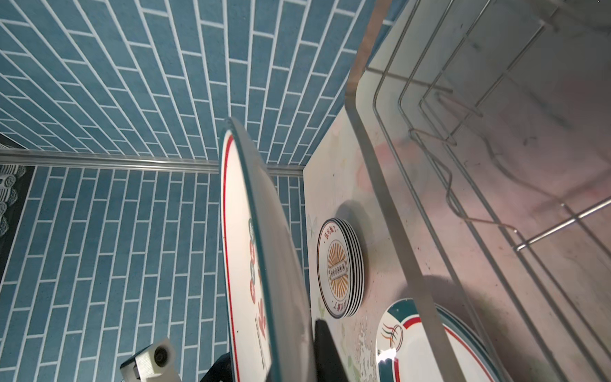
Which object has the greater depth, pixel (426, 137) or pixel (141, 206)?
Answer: Pixel (141, 206).
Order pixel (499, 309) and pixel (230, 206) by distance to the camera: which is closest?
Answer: Pixel (230, 206).
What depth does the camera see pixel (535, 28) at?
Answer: 19.3cm.
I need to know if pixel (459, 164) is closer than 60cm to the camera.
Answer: Yes.
